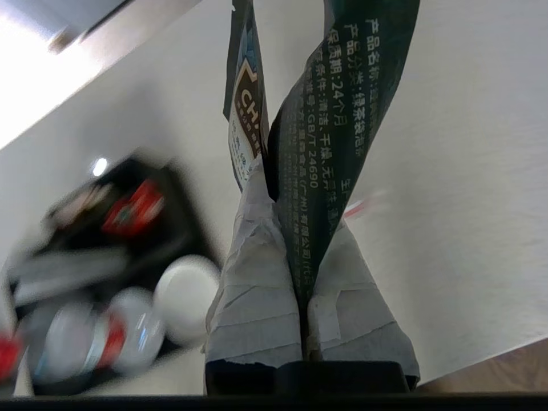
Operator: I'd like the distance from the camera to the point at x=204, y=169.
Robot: 20.4 in
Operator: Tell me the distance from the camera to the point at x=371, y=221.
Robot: 17.4 in
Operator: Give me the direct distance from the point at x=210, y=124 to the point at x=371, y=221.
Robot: 10.3 in
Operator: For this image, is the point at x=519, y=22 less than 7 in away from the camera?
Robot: no
